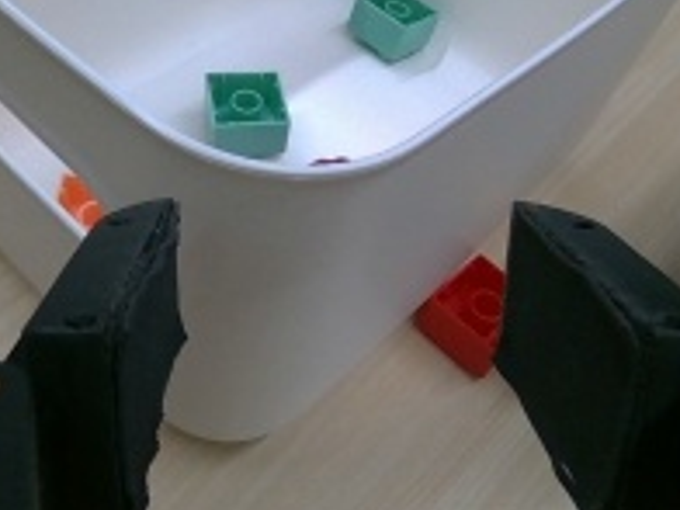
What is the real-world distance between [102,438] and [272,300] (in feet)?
0.300

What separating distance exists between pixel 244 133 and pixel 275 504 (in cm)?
14.8

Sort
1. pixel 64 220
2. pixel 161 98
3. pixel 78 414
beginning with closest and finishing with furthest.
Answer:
1. pixel 78 414
2. pixel 64 220
3. pixel 161 98

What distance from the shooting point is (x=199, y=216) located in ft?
0.464

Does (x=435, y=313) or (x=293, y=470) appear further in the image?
(x=435, y=313)

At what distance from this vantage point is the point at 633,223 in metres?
0.351

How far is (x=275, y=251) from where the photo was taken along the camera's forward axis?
0.485 ft

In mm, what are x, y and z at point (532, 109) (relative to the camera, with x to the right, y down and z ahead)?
(46, -35, 185)

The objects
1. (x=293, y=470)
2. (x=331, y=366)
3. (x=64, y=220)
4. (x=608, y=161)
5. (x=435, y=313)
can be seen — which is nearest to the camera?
(x=64, y=220)

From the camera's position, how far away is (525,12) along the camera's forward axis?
1.154 feet

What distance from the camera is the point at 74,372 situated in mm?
72

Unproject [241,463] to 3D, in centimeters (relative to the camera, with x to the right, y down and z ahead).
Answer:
(-3.3, 6.8, 24.9)

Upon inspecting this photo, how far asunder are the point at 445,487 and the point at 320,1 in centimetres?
25.0

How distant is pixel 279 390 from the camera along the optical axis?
211 mm

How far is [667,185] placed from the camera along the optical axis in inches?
14.63

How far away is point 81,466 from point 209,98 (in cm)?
25.0

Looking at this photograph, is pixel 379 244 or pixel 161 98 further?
pixel 161 98

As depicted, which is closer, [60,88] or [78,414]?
[78,414]

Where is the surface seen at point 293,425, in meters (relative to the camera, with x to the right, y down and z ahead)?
(-0.017, 0.058, 0.261)

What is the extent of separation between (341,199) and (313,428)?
0.467ft

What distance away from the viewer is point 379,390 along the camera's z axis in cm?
27.5

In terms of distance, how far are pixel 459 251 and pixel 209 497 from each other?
11.4cm

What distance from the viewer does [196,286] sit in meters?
0.163
